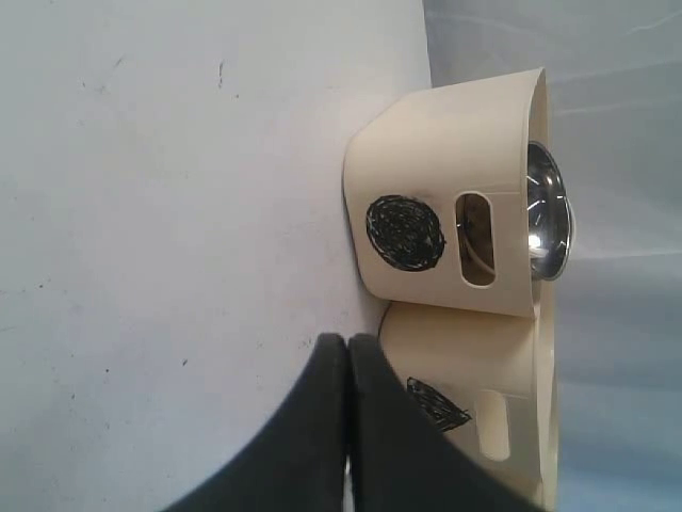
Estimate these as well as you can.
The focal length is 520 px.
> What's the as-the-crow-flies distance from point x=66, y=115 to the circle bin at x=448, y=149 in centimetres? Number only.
25.3
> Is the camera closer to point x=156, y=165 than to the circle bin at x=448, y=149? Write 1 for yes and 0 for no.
1
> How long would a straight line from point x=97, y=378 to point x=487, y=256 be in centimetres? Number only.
28.0
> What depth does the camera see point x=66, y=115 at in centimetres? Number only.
19.9
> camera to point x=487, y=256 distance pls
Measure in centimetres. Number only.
39.4
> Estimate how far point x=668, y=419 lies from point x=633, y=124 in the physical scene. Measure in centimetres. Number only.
46.4
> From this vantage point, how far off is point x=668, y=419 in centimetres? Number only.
81.1
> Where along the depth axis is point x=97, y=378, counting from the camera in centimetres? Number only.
21.1
